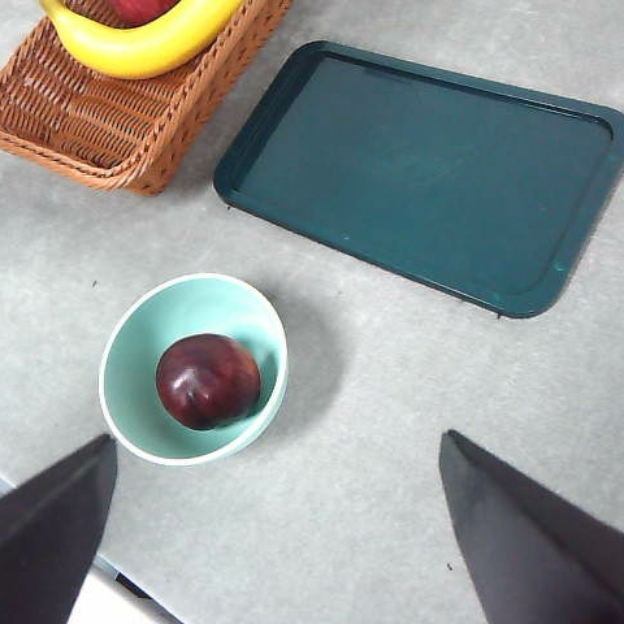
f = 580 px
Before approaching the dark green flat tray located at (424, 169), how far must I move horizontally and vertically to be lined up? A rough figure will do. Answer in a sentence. In its own frame, the gripper should go toward the dark green flat tray by 0.10 metres to the right and 0.01 metres up.
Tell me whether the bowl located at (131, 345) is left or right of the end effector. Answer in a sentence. To line up with the bowl, the gripper must shift left.
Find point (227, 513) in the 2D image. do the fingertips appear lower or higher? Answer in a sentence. The fingertips are higher in the 2D image.
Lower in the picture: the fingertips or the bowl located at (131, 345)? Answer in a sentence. In the picture, the fingertips appear lower than the bowl located at (131, 345).
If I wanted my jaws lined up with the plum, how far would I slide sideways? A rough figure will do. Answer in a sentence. The side offset from the fingertips to the plum works out to 0.04 metres to the left.
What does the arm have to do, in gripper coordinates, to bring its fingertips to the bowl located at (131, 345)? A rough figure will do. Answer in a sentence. The hand-frame displacement from the fingertips to the bowl located at (131, 345) is 0.10 metres to the left, 0.09 metres down and 0.24 metres forward.
